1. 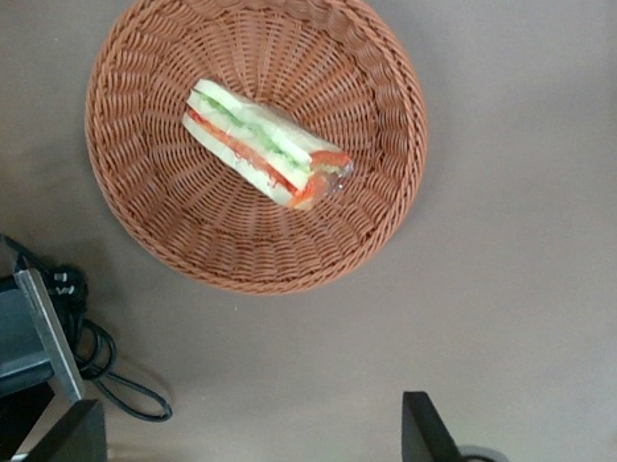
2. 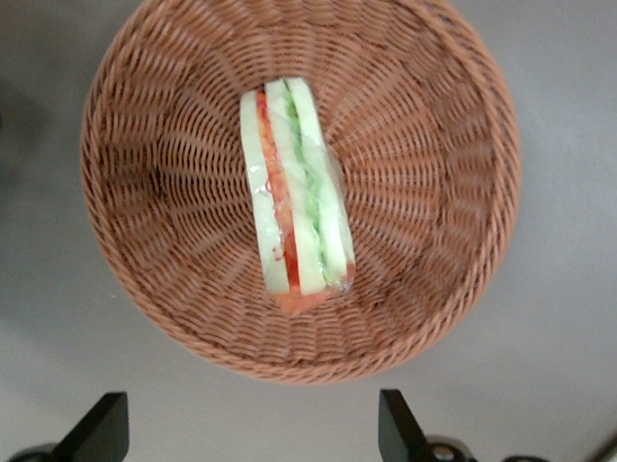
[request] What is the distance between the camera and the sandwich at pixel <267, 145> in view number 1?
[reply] ~401 mm.
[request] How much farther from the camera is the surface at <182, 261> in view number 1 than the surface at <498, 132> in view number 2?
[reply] 233 mm.
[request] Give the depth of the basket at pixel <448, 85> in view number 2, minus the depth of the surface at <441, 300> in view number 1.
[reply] -289 mm.
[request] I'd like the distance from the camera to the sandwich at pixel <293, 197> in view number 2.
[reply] ~251 mm.
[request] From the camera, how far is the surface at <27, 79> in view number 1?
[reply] ~477 mm.
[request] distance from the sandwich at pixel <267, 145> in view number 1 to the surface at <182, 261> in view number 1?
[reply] ~160 mm.
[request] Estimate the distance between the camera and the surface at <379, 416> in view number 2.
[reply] ~145 mm.
